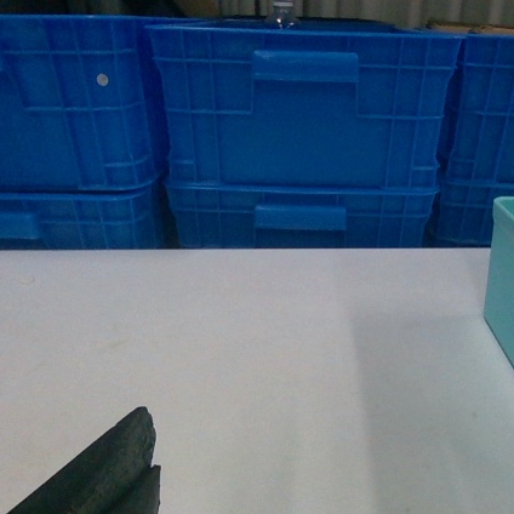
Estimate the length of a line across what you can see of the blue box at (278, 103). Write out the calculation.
Real size ≈ 28.3 cm
Endpoints: (166, 100), (443, 108)
Size in pixels = √((443 - 166)² + (108 - 100)²) = 277 px
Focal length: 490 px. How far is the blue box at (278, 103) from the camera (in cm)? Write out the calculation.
Distance from the camera = focal length × real size / size in pixels = 490 × 28.3 / 277 = 50.1 cm
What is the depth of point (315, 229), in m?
0.551
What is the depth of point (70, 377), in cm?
34.2
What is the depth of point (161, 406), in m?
0.317
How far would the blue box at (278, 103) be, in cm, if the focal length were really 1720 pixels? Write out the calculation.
Distance from the camera = focal length × real size / size in pixels = 1720 × 28.3 / 277 = 175.7 cm
